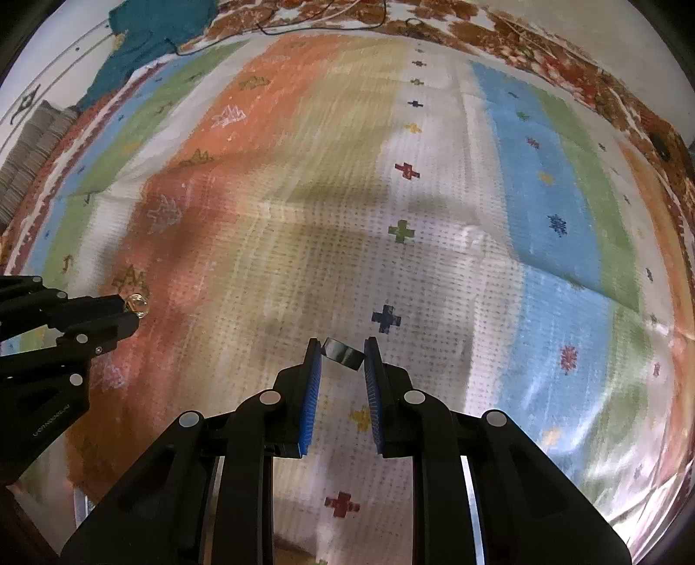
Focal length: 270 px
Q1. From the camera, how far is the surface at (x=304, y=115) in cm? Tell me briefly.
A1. About 21.4 cm.

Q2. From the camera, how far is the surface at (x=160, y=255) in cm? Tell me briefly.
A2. About 16.7 cm.

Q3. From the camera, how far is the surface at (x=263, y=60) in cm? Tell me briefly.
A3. About 26.3 cm.

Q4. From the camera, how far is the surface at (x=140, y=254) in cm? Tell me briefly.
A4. About 16.7 cm.

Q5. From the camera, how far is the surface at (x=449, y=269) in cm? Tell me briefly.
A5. About 15.6 cm.

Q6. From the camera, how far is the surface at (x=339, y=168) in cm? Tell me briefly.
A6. About 18.6 cm.

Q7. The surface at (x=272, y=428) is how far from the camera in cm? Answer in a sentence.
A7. I'd say 6.8 cm.

